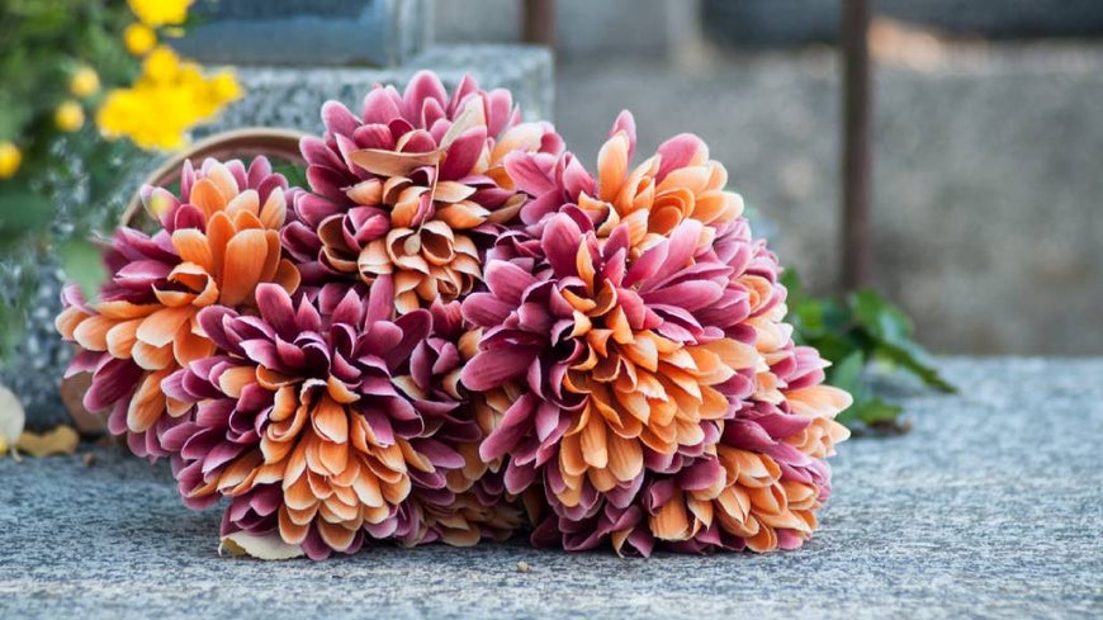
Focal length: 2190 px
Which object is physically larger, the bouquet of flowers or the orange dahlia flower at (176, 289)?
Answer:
bouquet of flowers
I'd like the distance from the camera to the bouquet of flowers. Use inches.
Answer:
37.5
